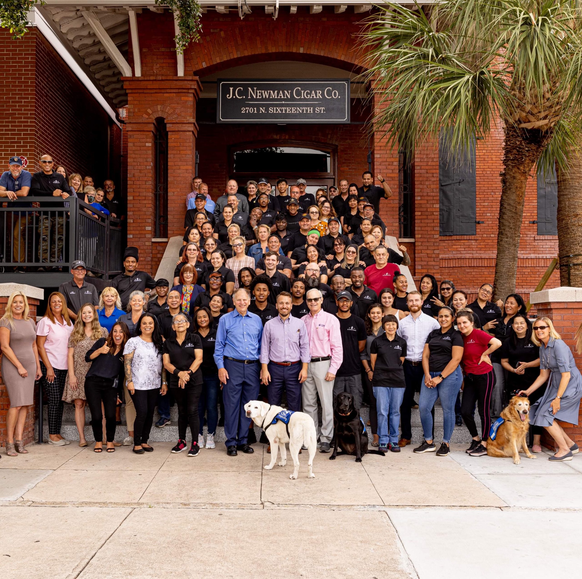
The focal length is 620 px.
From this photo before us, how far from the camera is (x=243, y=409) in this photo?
309 inches

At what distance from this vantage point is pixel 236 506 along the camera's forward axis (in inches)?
226

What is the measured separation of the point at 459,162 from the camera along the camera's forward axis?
14.5 meters

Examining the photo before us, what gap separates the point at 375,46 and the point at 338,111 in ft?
5.02

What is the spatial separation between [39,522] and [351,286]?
5362mm

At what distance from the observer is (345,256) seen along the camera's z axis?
1002 cm

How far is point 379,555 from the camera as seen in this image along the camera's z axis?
4586 millimetres

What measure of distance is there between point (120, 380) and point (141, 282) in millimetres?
2219

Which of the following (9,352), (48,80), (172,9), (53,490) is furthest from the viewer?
(48,80)

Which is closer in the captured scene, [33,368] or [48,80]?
[33,368]

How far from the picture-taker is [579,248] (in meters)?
9.88

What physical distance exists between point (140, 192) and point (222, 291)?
5.10 m

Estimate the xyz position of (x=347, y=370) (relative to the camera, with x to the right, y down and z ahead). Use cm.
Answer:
(74, 105, 802)

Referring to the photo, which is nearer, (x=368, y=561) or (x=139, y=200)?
(x=368, y=561)

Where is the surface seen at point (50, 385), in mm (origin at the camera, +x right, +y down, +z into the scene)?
(-3157, 1260, 8094)

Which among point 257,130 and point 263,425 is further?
point 257,130

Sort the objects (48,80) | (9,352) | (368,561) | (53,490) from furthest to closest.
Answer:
1. (48,80)
2. (9,352)
3. (53,490)
4. (368,561)

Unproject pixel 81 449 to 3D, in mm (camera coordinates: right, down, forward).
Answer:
(-2655, 2033, 7820)

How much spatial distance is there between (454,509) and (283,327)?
9.89ft

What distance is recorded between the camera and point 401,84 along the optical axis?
33.2 feet

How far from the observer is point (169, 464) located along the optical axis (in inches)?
282

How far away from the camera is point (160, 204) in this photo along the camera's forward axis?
1397 centimetres

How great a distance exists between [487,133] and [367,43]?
8.68 feet
